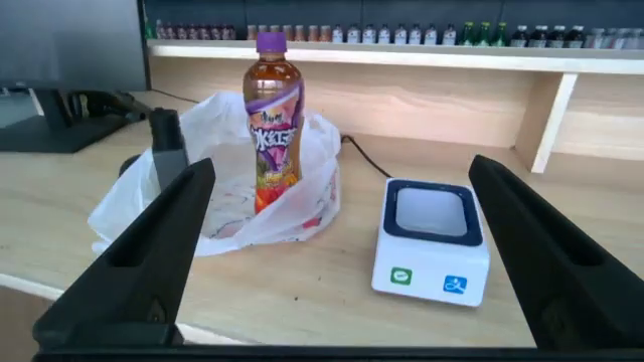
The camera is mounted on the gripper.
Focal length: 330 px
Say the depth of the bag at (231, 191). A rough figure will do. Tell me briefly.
Looks like 0.47m.
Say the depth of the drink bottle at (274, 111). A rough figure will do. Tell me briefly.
Looks like 0.32m.
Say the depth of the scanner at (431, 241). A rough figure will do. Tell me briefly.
Looks like 0.29m.
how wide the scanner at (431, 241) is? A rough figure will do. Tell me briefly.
About 0.09m, judging by the image.
